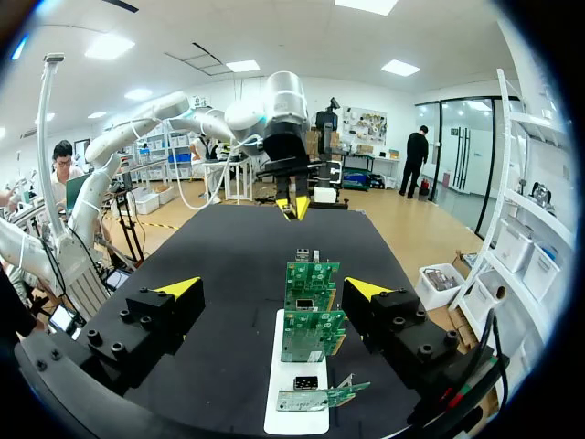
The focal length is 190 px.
The camera's distance to the surface at [404, 211] is greater than its distance to the surface at [236, 282] by 8 ft.
Between the surface at [326, 54] and the surface at [215, 80], the greater distance from the camera belongs to the surface at [215, 80].
The Euclidean distance from the surface at [404, 211] to the surface at [326, 54] measures 10 ft.
From the viewpoint of this photo, the surface at [410, 161] is 10 ft away.
